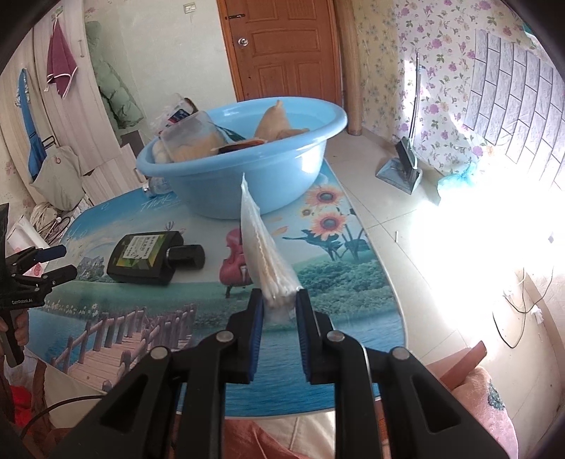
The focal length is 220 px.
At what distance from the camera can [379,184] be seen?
114.2 centimetres

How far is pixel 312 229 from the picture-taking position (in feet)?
0.711

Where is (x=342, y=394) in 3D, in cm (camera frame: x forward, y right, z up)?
(5.0, 1.8, -4.6)

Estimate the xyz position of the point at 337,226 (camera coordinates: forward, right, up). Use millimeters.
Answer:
(216, 58, 13)

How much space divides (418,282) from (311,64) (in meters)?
1.659

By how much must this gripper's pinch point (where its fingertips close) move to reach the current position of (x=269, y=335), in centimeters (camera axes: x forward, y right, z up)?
(1.8, -0.9, -3.4)

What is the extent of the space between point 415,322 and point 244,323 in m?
0.778

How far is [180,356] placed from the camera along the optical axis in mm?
68

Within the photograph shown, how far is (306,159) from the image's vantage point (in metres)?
0.195

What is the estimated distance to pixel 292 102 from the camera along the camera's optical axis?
0.946 feet

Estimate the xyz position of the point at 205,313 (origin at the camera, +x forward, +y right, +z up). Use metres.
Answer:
(0.165, -0.061, -0.062)

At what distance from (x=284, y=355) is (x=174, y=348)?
88mm

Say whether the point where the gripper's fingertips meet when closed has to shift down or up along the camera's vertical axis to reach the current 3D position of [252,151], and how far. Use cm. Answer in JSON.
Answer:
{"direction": "up", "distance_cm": 9.8}

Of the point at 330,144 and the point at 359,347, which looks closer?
the point at 359,347

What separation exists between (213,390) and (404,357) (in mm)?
66

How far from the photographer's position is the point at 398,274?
76.0cm

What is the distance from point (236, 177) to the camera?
0.174 m

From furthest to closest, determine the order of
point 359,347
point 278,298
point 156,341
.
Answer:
1. point 156,341
2. point 278,298
3. point 359,347

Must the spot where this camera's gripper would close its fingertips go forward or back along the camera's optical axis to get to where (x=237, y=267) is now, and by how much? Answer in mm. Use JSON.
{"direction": "forward", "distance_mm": 66}

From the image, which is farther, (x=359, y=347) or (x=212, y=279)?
(x=212, y=279)

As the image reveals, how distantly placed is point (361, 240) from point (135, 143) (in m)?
1.454

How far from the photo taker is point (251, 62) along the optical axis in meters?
1.171

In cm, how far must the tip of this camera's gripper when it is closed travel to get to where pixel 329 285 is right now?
5.7

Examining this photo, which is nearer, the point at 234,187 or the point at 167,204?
the point at 234,187

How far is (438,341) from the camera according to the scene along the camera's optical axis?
0.552 metres

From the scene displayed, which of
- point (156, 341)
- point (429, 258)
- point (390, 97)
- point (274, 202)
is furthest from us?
point (390, 97)

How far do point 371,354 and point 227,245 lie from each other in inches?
6.89
